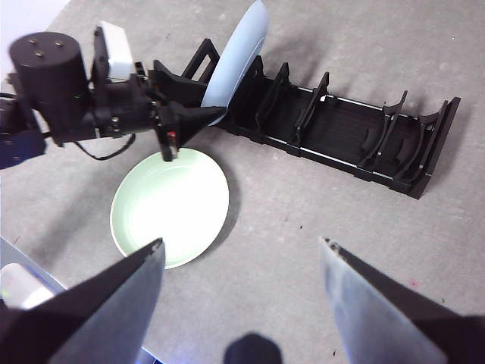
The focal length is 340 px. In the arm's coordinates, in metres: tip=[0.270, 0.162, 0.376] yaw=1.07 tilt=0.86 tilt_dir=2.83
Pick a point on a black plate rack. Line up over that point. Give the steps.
Black plate rack: at (356, 129)
Where the gripper would land: (305, 321)
Offset right in the picture ≈ 0.099 m
Offset up in the picture ≈ 0.272 m
Picture right, in the arm's axes = (cos(yaw), sin(yaw)) = (cos(1.07), sin(1.07)) = (0.480, 0.877)
Picture up, in the arm's axes = (-sin(yaw), cos(yaw)) = (-0.877, 0.480)
Move = offset right × picture right + offset up × picture up = 0.099 × (0.480, 0.877) + 0.272 × (-0.877, 0.480) = (-0.191, 0.217) m
Goal = tip + move = (0.270, 0.162) + (-0.191, 0.217) = (0.079, 0.379) m
Distance to move = √((-0.191)² + 0.217²) = 0.289 m
Lined up to begin with (within 0.02 m)? 0.289 ≥ 0.02, so no
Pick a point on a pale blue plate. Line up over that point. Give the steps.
Pale blue plate: at (239, 54)
Where the gripper would land: (305, 321)
Offset right in the picture ≈ -0.050 m
Offset up in the picture ≈ 0.295 m
Picture right, in the arm's axes = (cos(yaw), sin(yaw)) = (cos(1.07), sin(1.07)) = (0.480, 0.877)
Picture up, in the arm's axes = (-sin(yaw), cos(yaw)) = (-0.877, 0.480)
Move = offset right × picture right + offset up × picture up = -0.050 × (0.480, 0.877) + 0.295 × (-0.877, 0.480) = (-0.283, 0.098) m
Goal = tip + move = (0.270, 0.162) + (-0.283, 0.098) = (-0.013, 0.260) m
Distance to move = √((-0.283)² + 0.098²) = 0.299 m
Lined up to begin with (within 0.02 m)? 0.299 ≥ 0.02, so no
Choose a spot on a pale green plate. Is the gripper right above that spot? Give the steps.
Pale green plate: at (171, 205)
Where the gripper would land: (305, 321)
Offset right in the picture ≈ -0.204 m
Offset up in the picture ≈ 0.177 m
Picture right, in the arm's axes = (cos(yaw), sin(yaw)) = (cos(1.07), sin(1.07)) = (0.480, 0.877)
Picture up, in the arm's axes = (-sin(yaw), cos(yaw)) = (-0.877, 0.480)
Move = offset right × picture right + offset up × picture up = -0.204 × (0.480, 0.877) + 0.177 × (-0.877, 0.480) = (-0.253, -0.094) m
Goal = tip + move = (0.270, 0.162) + (-0.253, -0.094) = (0.017, 0.068) m
Distance to move = √((-0.253)² + (-0.094)²) = 0.270 m
Lined up (within 0.02 m)? 0.270 ≥ 0.02, so no
